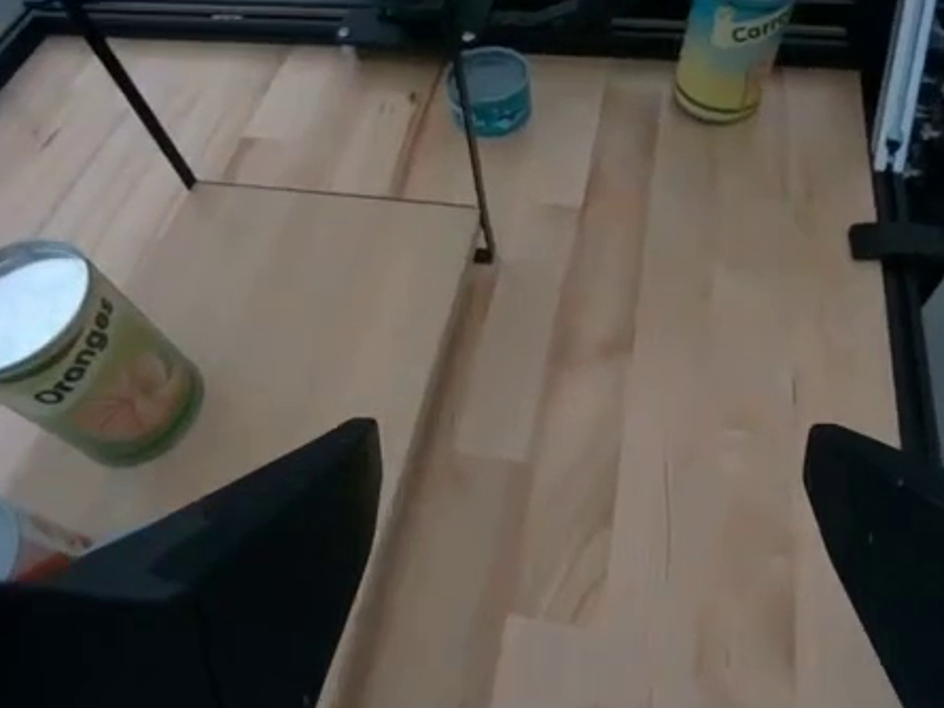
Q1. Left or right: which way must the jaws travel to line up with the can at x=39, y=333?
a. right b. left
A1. b

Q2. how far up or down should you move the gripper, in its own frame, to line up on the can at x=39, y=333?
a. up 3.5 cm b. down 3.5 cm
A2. b

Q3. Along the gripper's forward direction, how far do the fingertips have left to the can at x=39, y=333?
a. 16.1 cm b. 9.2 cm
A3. a

